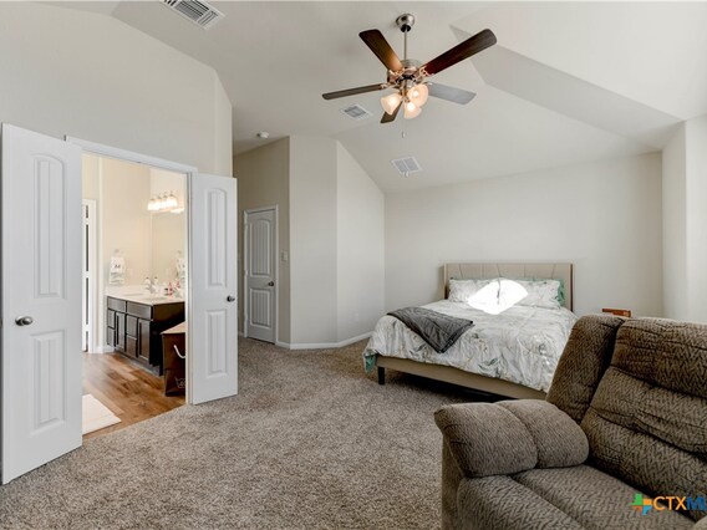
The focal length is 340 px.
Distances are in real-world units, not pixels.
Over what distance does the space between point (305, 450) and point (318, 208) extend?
3329 millimetres

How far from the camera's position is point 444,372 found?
3050mm

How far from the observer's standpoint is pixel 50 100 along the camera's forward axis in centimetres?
214

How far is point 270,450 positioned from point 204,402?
1.03 m

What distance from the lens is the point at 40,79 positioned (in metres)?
2.09

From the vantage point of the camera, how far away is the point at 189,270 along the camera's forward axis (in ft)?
9.29

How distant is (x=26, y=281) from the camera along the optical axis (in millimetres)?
1913

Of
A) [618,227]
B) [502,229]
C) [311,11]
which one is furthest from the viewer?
[502,229]

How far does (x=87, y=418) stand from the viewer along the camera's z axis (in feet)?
8.41

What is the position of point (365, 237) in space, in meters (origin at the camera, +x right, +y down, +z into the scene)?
(0.18, -0.46, 5.55)

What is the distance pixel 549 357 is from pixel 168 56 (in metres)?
3.95

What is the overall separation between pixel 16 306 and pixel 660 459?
10.0 ft

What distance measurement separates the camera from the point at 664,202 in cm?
385

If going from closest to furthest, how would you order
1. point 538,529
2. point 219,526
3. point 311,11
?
point 538,529 < point 219,526 < point 311,11

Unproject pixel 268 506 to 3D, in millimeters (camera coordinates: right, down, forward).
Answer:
(-431, 1216, 1684)

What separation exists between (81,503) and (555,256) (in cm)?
517

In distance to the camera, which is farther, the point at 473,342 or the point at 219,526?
the point at 473,342

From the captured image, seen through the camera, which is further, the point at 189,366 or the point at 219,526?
the point at 189,366

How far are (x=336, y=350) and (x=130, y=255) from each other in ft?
10.5

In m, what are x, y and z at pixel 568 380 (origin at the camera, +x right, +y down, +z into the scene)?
(0.94, 0.51, 1.54)

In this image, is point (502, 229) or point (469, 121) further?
point (502, 229)

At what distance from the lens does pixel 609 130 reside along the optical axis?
3705 mm

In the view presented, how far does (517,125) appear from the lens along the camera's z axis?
397cm
